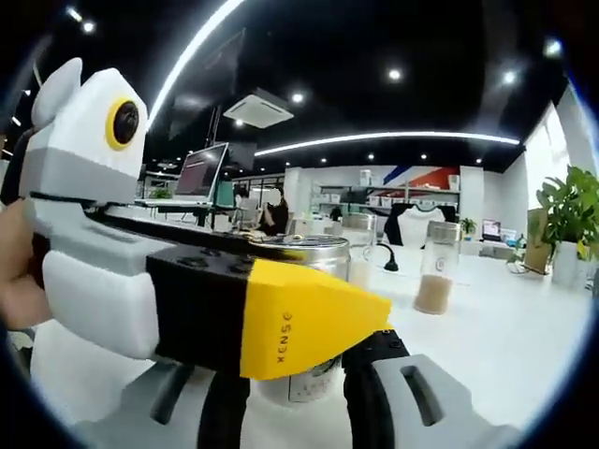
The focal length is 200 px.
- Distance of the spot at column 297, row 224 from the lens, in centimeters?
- It's roughly 353.5 centimeters from the lens.
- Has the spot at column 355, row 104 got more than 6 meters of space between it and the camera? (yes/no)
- no
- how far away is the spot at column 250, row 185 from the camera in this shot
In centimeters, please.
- 587.5 centimeters.
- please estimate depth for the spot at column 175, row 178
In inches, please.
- Roughly 206.5 inches.
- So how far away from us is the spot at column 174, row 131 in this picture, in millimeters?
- Its depth is about 796 millimeters.
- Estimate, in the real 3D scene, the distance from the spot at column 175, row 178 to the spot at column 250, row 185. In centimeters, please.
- Approximately 248.1 centimeters.
